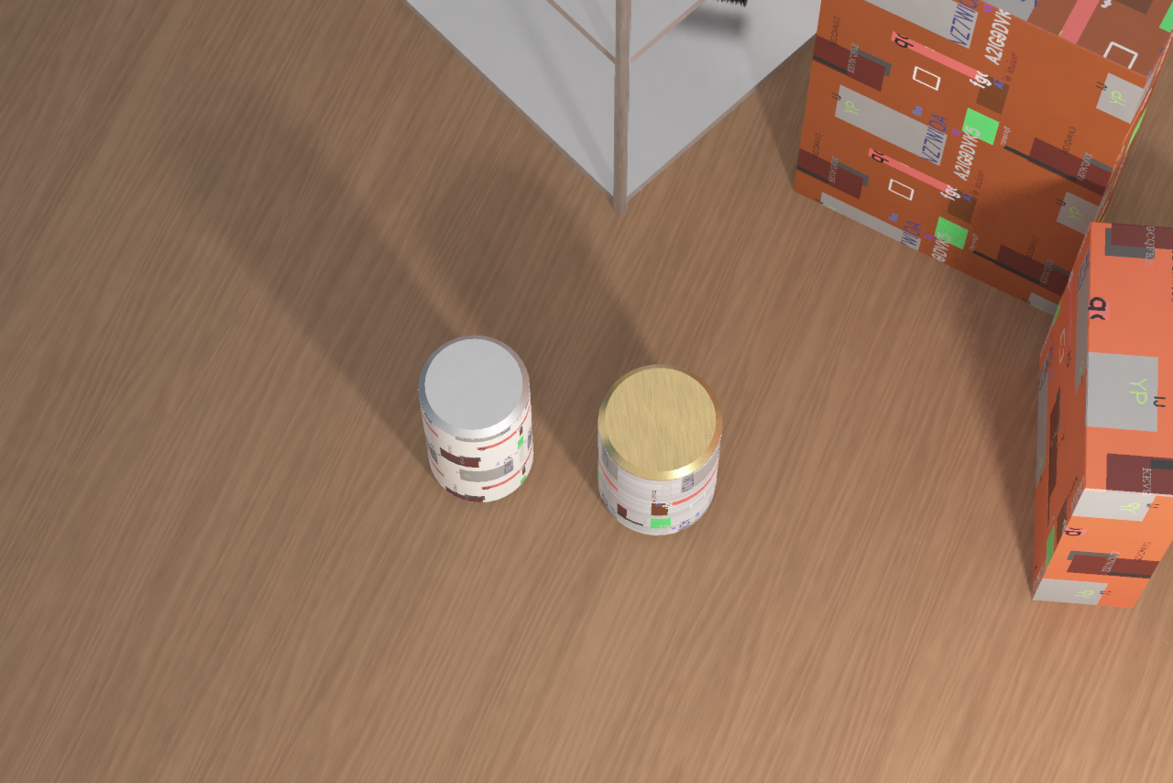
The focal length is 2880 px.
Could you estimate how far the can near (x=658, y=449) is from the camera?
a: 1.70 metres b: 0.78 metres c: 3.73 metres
a
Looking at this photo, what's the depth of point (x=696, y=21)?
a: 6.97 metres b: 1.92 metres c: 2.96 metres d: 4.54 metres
b
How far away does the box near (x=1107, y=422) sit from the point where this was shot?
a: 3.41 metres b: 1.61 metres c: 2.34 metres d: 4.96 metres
b
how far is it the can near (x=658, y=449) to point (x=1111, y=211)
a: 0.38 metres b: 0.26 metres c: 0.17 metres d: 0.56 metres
a
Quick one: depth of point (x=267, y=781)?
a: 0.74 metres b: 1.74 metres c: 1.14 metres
b
